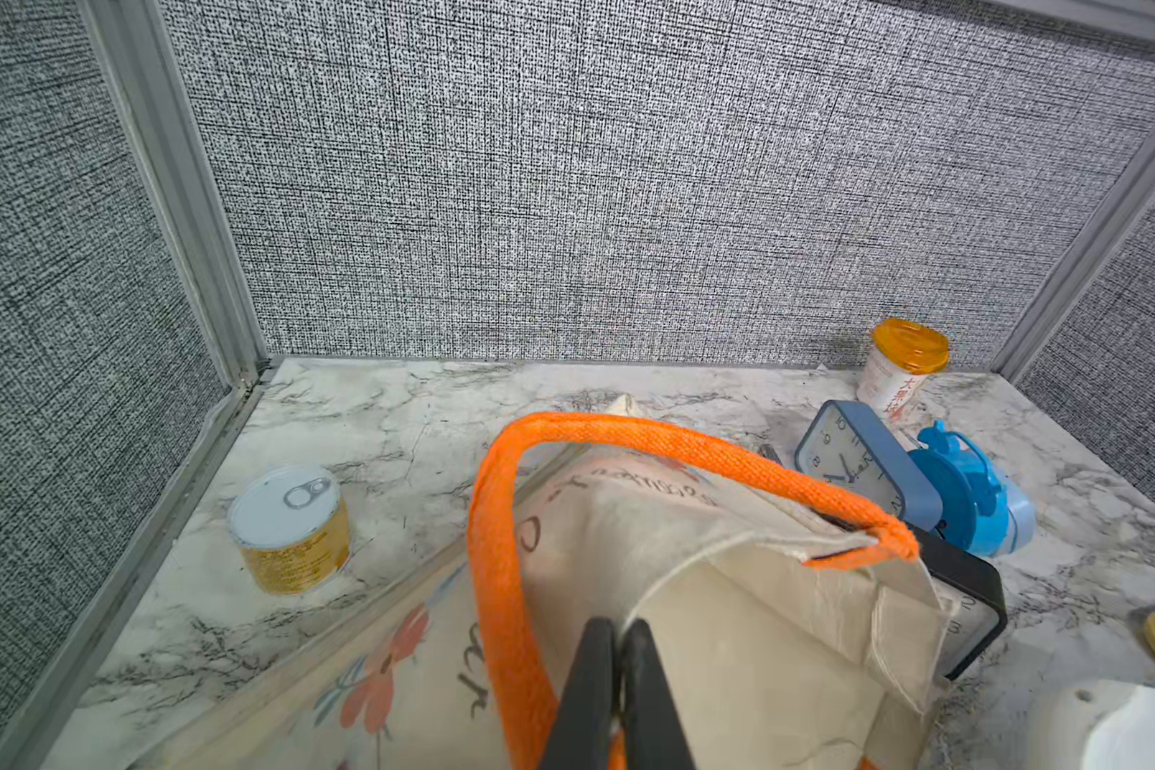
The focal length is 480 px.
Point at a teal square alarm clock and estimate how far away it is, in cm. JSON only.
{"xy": [853, 455], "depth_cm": 48.3}
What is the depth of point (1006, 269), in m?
0.75
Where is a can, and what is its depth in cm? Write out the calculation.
Position in the image: (288, 517)
Edge pixels: (268, 474), (320, 582)
Apparent size = sqrt((320 - 268)^2 + (582 - 474)^2) = 120 px
Real size ≈ 9.0 cm
Distance from the camera = focal length * real size / apparent size = 480 * 9.0 / 120 = 36.0 cm
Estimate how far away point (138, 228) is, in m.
0.45
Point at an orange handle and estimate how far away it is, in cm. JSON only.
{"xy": [527, 703], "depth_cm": 9.1}
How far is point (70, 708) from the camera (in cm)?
30.6
